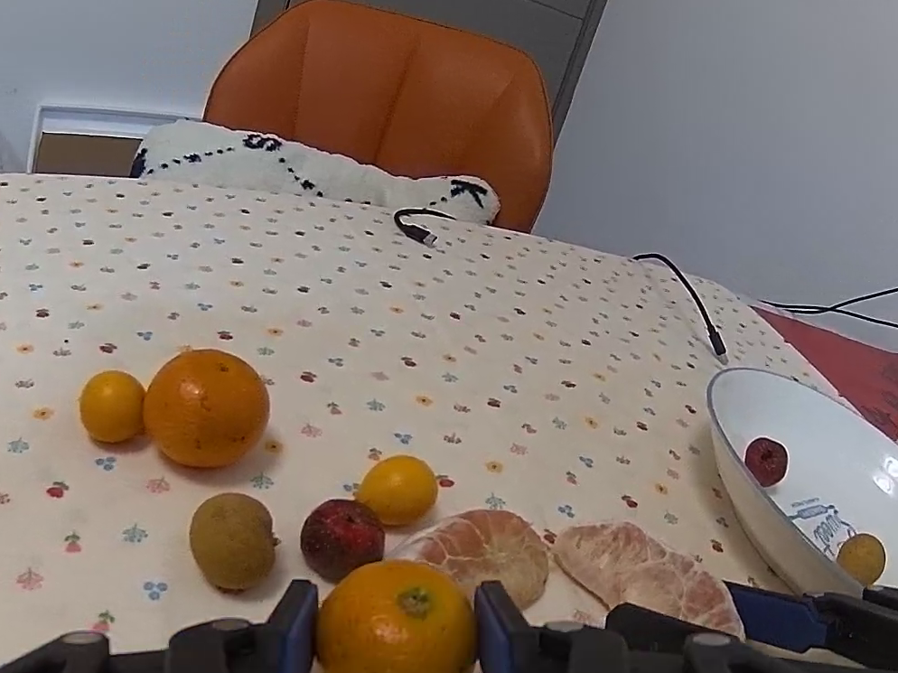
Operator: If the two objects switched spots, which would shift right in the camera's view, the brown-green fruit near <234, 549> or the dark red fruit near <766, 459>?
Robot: the brown-green fruit
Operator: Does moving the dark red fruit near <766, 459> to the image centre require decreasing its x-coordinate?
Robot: yes
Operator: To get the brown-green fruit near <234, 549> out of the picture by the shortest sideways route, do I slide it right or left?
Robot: left
